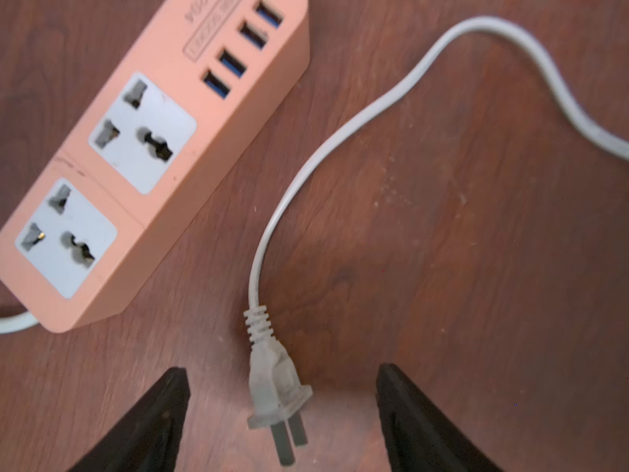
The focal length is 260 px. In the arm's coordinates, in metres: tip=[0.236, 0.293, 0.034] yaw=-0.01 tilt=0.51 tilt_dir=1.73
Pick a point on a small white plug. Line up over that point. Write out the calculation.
Small white plug: pixel (279, 392)
Going straight down, the gripper lands at: (292, 359)
Offset right in the picture ≈ -0.004 m
Offset up in the picture ≈ -0.007 m
Picture right, in the arm's axes = (cos(yaw), sin(yaw)) = (cos(-0.01), sin(-0.01)) = (1.000, -0.010)
Picture up, in the arm's axes = (-sin(yaw), cos(yaw)) = (0.010, 1.000)
Move = offset right · picture right + offset up · picture up = -0.004 · (1.000, -0.010) + (-0.007) · (0.010, 1.000) = (-0.004, -0.007) m
Goal = tip + move = (0.236, 0.293) + (-0.004, -0.007) = (0.232, 0.286) m
Length of the move = √((-0.004)² + (-0.007)²) = 0.008 m
Lined up before moving (within 0.02 m)? 0.008 < 0.02, so yes
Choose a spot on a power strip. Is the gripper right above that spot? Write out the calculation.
Power strip: pixel (214, 64)
Going straight down, the gripper lands at: (292, 359)
Offset right in the picture ≈ -0.028 m
Offset up in the picture ≈ 0.109 m
Picture right, in the arm's axes = (cos(yaw), sin(yaw)) = (cos(-0.01), sin(-0.01)) = (1.000, -0.010)
Picture up, in the arm's axes = (-sin(yaw), cos(yaw)) = (0.010, 1.000)
Move = offset right · picture right + offset up · picture up = -0.028 · (1.000, -0.010) + 0.109 · (0.010, 1.000) = (-0.027, 0.109) m
Goal = tip + move = (0.236, 0.293) + (-0.027, 0.109) = (0.209, 0.402) m
Length of the move = √((-0.027)² + 0.109²) = 0.112 m
Lined up (within 0.02 m)? 0.112 ≥ 0.02, so no
